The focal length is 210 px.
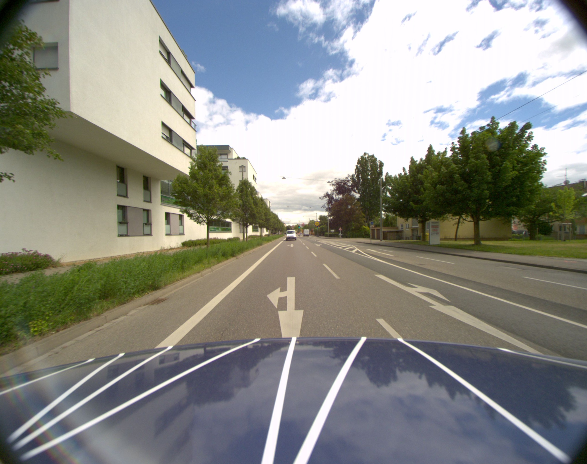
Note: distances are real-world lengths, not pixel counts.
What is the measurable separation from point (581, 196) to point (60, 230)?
158 feet

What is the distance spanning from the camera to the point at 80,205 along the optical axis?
1199 cm

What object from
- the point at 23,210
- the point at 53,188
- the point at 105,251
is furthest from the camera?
the point at 105,251

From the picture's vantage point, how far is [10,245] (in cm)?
903

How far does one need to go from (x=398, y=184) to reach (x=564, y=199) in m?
15.2

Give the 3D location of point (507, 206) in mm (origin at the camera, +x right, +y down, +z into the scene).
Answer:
(16663, -2163, 16138)

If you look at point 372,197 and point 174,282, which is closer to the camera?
point 174,282

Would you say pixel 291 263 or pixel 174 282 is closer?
pixel 174 282

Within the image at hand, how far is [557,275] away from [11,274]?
69.7 feet

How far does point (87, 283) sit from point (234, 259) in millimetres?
8210

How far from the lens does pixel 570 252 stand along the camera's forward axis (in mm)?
12775

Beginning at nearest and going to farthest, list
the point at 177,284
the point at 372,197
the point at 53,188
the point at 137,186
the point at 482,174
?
1. the point at 177,284
2. the point at 53,188
3. the point at 482,174
4. the point at 137,186
5. the point at 372,197

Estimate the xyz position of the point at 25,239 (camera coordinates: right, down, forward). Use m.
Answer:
(-12.46, 0.26, 9.53)

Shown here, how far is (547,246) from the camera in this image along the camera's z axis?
16.3 m

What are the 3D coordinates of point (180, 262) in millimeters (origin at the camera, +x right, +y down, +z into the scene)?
(-4550, 1115, 8221)

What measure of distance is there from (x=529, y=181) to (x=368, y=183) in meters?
56.1

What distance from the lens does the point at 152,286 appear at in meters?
5.31

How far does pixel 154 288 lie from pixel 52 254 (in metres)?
10.3

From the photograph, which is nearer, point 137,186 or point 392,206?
point 137,186

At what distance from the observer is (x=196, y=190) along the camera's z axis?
1145 cm

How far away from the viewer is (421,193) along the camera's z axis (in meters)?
22.1

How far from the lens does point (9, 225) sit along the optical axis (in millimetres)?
9011

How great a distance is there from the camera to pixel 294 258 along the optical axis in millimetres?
13061
